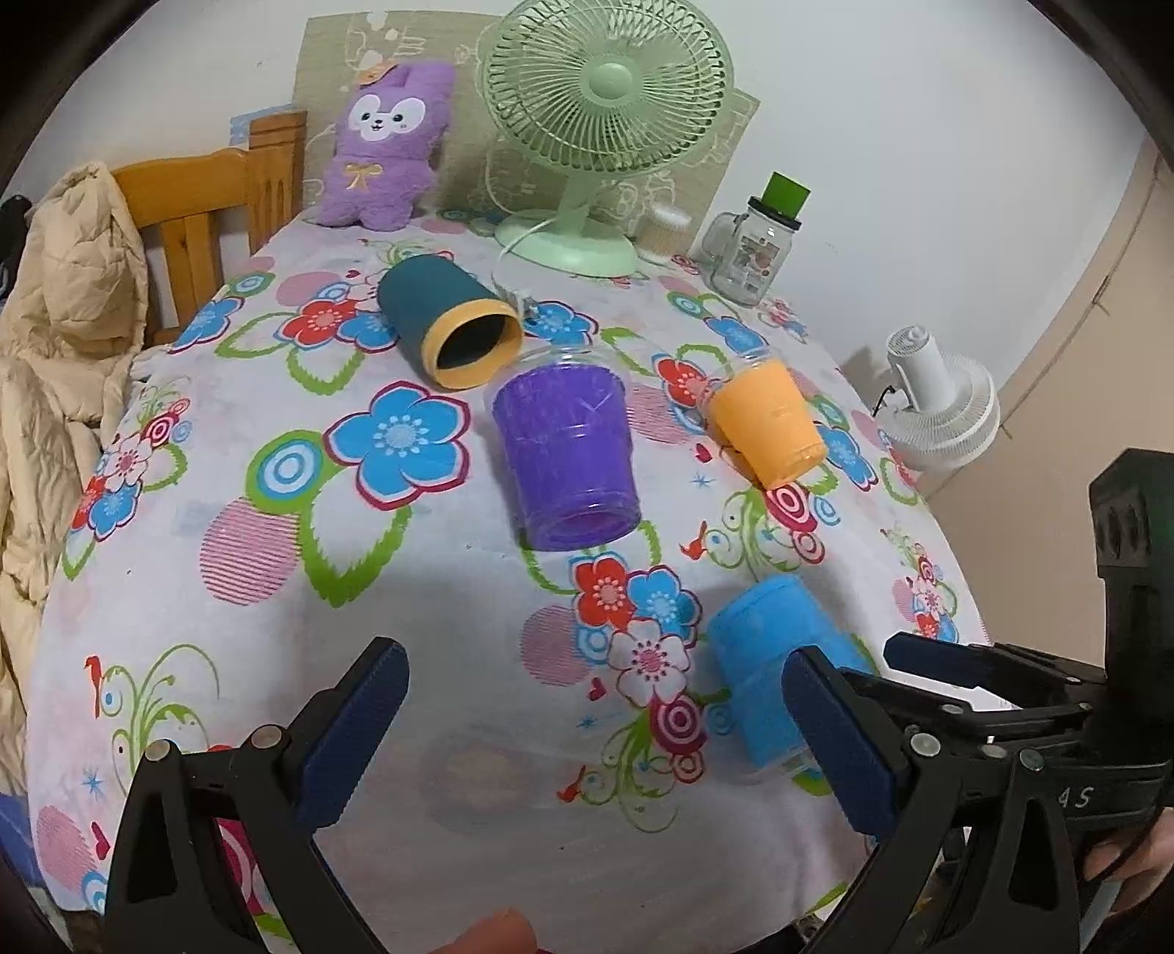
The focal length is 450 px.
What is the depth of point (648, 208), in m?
0.484
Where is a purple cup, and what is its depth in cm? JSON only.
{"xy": [566, 456], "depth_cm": 19.1}
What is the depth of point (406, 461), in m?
0.228
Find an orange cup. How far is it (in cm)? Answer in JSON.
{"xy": [771, 426], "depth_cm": 27.1}
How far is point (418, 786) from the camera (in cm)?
14.0
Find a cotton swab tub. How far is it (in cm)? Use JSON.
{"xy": [665, 232], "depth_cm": 48.9}
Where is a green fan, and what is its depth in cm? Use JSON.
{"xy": [602, 125], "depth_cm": 27.6}
